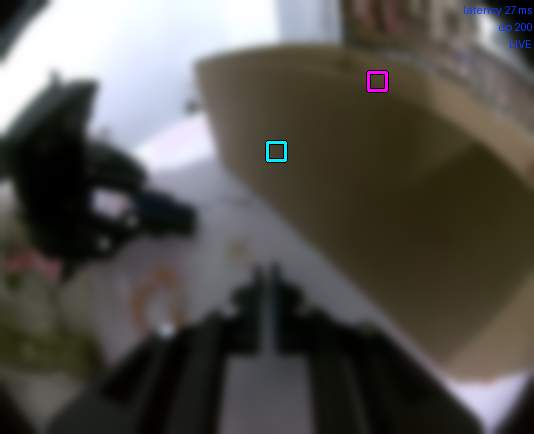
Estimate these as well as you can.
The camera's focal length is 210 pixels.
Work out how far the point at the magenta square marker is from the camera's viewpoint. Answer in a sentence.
It's about 0.191 m away.
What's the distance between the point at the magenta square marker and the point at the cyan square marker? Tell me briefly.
0.219 m or so.
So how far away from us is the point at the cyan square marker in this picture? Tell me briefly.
Estimated at 0.107 m.
